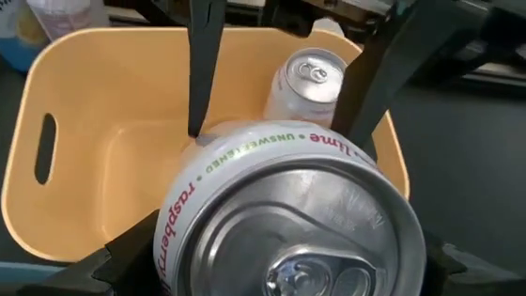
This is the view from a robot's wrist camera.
Q1. What planar nudge makes the fingers point straight at the orange bin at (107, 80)?
A: left: 129 millimeters, then up: 36 millimeters B: right: 129 millimeters, then up: 36 millimeters C: left: 129 millimeters, then down: 36 millimeters D: right: 129 millimeters, then down: 36 millimeters
A1. A

Q2. Is the blue can at a distance of less than 180 millimeters from the tips of the gripper fingers?
A: No B: Yes
A2. A

Q3. With 110 millimeters more along my pointing direction, would I still be short of the orange bin?
A: Yes B: No
A3. A

